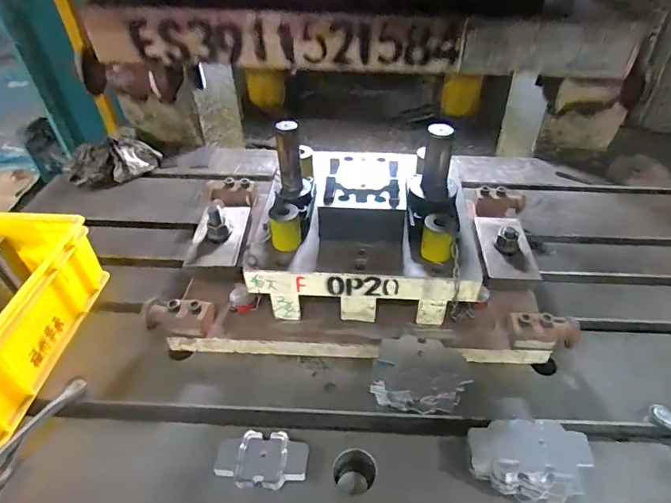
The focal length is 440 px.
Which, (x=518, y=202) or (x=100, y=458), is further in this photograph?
(x=518, y=202)

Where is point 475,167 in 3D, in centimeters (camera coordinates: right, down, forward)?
(34.7, -20.9, 108.1)

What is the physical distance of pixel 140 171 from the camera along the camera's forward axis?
1040 millimetres

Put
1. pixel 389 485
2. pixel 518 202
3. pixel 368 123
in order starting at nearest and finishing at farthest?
1. pixel 389 485
2. pixel 518 202
3. pixel 368 123

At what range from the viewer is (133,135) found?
113.2 centimetres

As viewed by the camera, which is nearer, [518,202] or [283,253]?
[283,253]

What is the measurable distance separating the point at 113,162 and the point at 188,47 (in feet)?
2.243

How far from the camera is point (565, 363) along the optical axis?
648 mm

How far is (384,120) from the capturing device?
208.4 cm

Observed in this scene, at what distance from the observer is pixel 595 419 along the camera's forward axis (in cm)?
55.7

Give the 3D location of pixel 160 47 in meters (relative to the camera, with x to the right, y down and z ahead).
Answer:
(-0.165, -0.194, 0.433)

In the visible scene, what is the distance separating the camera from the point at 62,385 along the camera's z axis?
633 millimetres

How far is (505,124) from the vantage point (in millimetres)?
1384

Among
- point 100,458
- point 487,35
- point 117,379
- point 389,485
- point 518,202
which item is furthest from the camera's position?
point 518,202

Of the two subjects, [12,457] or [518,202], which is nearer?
[12,457]

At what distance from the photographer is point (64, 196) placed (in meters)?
0.977

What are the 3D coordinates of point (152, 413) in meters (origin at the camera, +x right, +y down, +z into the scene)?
(-0.238, 0.213, 0.599)

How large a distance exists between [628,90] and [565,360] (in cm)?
39.7

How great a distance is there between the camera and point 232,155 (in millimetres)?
1095

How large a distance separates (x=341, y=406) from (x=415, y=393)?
4.05 inches

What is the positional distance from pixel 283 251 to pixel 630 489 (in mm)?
521

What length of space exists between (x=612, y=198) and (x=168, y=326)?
95.4 cm

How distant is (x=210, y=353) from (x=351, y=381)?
0.210 meters
